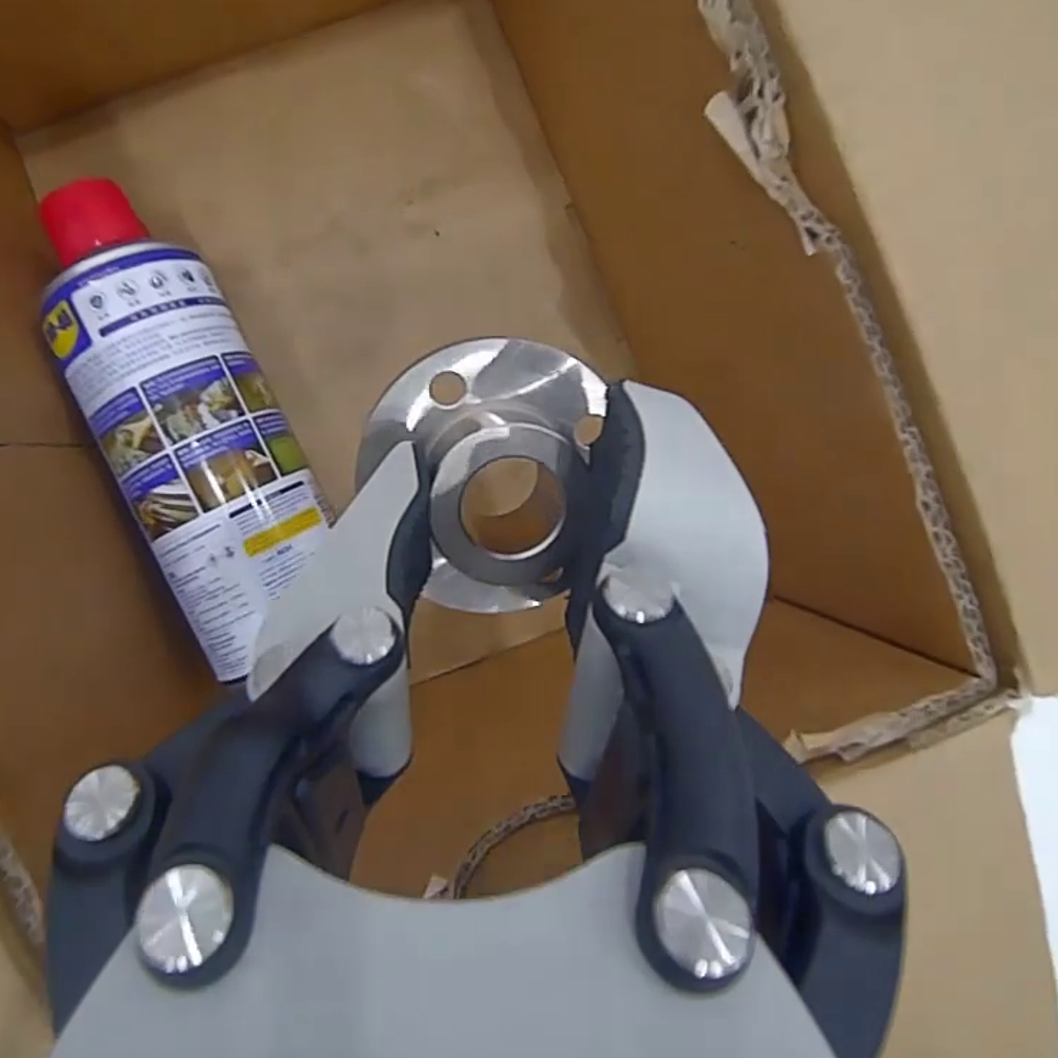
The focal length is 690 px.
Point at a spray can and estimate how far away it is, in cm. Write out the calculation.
Pixel: (174, 419)
Edge pixels: (103, 457), (263, 376)
Span in the image = √((263 - 103)² + (457 - 376)²) = 179 px
Physical span ≈ 6.1 cm
Distance from the camera = focal length × physical span / span in the image = 690 × 6.1 / 179 = 23.5 cm
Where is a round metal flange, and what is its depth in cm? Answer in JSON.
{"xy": [480, 429], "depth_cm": 12.3}
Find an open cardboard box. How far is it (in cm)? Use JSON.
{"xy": [873, 188], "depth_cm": 14.9}
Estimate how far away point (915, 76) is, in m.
0.15
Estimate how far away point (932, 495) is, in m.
0.16
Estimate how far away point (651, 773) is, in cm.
7.1
